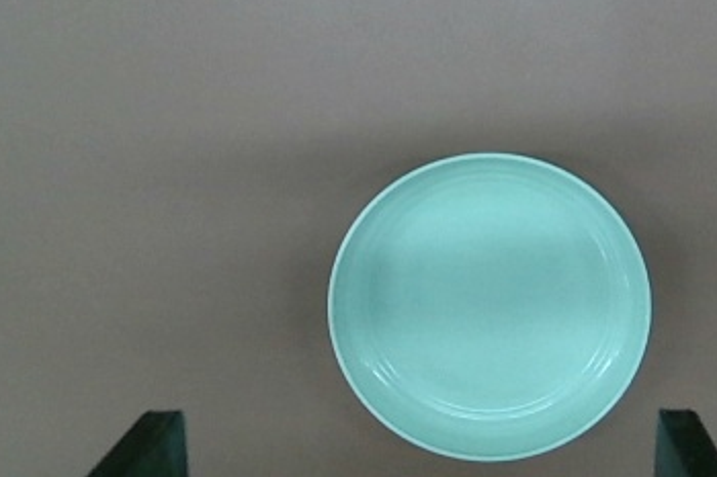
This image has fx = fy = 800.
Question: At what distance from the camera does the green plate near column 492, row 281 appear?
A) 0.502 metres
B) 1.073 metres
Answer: A

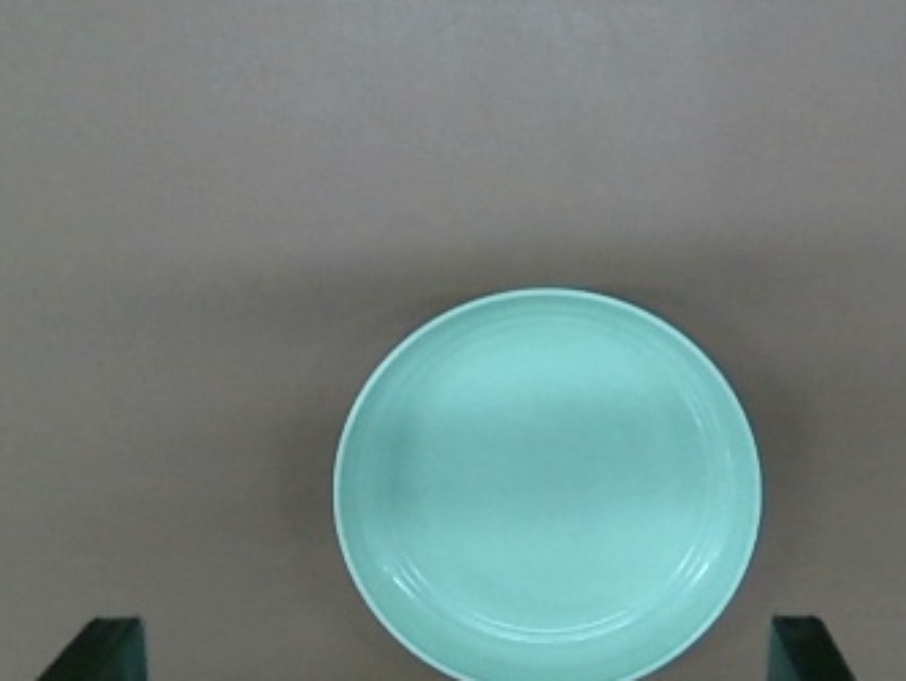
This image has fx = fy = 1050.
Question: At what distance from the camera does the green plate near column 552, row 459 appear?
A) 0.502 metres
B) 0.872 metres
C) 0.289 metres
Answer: A

